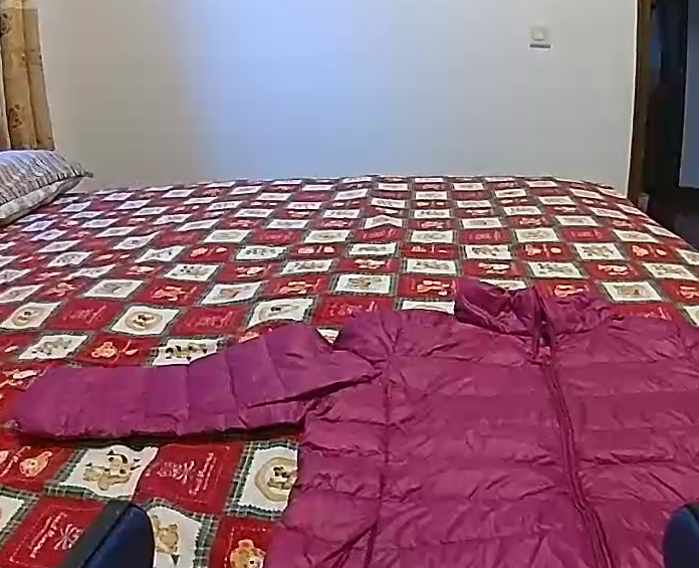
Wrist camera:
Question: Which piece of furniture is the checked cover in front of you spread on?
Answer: Bed

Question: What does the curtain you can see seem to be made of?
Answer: It seems to be made of fabric.

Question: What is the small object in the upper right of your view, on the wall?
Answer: It looks like a light switch.

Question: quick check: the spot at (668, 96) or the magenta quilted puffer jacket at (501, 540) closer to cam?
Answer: magenta quilted puffer jacket at (501, 540)

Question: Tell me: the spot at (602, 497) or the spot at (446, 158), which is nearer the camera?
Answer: spot at (602, 497)

